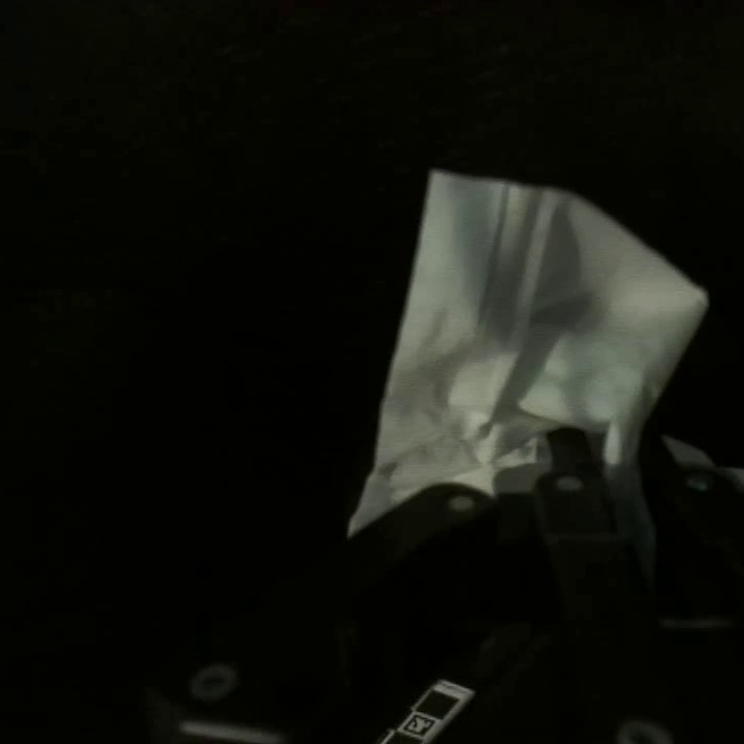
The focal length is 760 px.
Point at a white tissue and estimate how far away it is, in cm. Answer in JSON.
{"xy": [551, 321], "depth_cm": 15.6}
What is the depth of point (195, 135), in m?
0.221
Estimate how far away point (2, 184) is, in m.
0.236
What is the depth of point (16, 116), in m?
0.220
